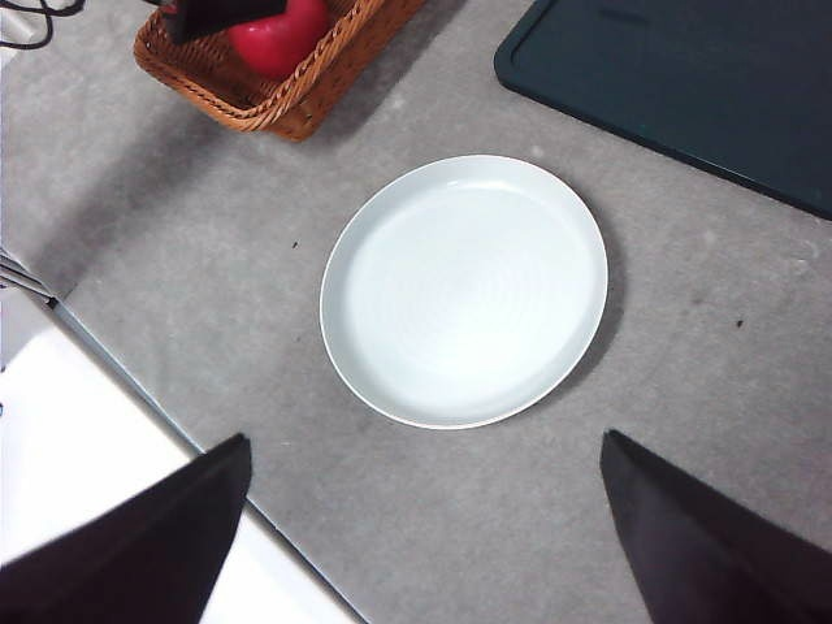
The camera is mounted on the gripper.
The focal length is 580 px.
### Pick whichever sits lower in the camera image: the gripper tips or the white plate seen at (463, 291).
The gripper tips.

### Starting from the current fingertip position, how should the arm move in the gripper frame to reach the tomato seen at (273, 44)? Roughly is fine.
Left: 12 centimeters, up: 10 centimeters and forward: 39 centimeters.

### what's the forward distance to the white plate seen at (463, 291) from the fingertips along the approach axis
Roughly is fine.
Roughly 25 centimeters.

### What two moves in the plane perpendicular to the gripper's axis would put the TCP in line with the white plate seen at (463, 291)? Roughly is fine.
Right: 2 centimeters and down: 5 centimeters.

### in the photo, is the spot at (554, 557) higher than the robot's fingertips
No.

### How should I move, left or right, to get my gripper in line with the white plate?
Right.

